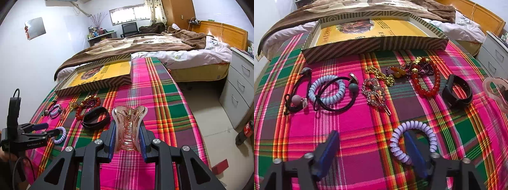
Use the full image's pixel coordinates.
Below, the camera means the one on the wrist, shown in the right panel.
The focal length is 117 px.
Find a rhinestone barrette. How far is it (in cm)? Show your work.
Location: (375, 93)
Edges: (367, 103), (385, 93)
Size in the image = √((385 - 367)² + (103 - 93)²) = 21 px
Actual size ≈ 2.5 cm
Distance from the camera = focal length · actual size / size in the image = 117 · 2.5 / 21 = 13.9 cm
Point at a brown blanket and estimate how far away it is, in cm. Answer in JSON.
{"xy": [374, 5], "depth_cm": 69.1}
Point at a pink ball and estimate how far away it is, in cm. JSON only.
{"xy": [295, 97], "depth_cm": 13.7}
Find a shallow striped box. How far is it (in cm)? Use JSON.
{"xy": [374, 45], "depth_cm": 19.8}
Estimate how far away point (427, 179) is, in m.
0.059
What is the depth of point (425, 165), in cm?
6.6
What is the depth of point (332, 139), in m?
0.095
